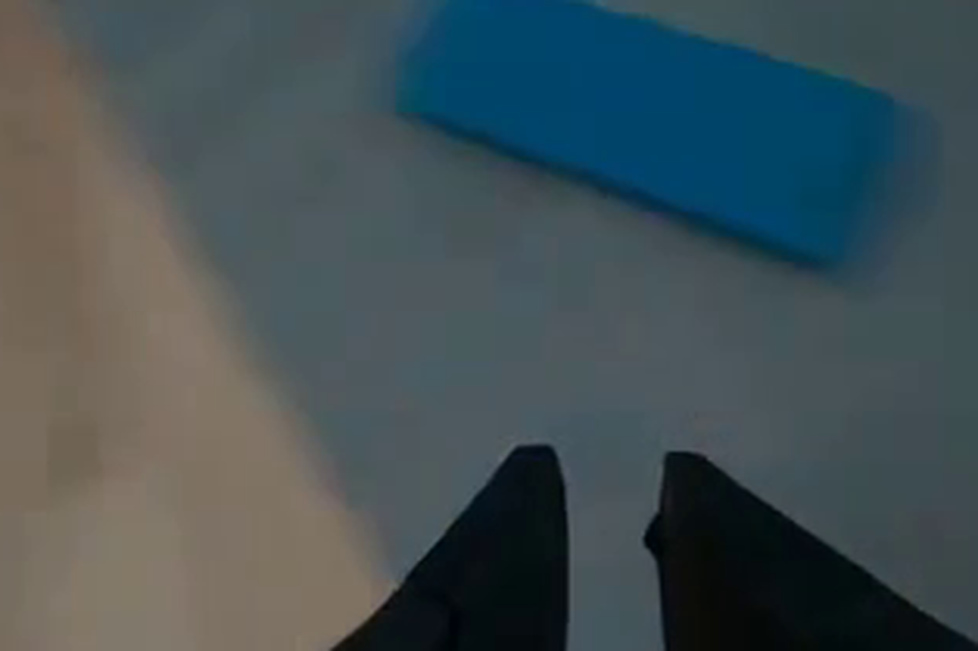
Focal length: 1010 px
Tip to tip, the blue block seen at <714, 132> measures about 9.4 cm.
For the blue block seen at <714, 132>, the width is 3.3 cm.
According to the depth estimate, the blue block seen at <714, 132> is 18.0 cm from the camera.
